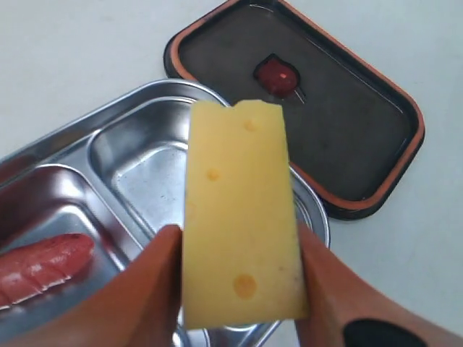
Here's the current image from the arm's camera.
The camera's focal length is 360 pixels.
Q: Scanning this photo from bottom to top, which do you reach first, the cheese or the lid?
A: the cheese
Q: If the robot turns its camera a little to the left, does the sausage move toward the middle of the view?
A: yes
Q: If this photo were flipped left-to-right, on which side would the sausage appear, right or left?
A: right
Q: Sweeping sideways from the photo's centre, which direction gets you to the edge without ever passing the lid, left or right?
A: left
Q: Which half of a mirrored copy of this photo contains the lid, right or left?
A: left
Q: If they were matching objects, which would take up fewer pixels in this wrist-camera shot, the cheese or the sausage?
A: the sausage
